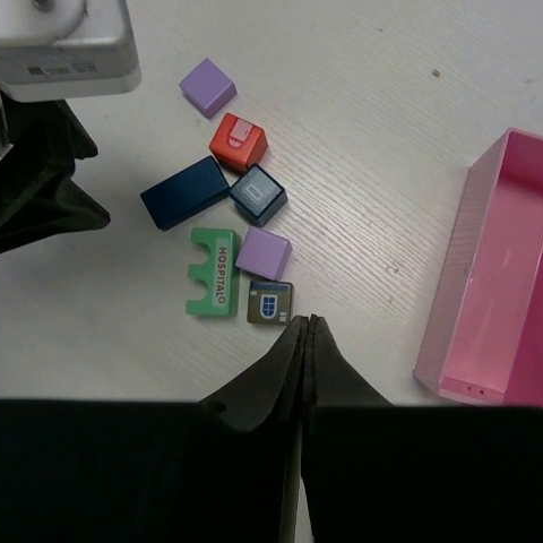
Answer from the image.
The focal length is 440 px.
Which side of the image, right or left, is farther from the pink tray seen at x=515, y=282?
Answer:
Left.
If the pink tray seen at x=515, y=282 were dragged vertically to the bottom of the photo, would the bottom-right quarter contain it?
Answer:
Yes.
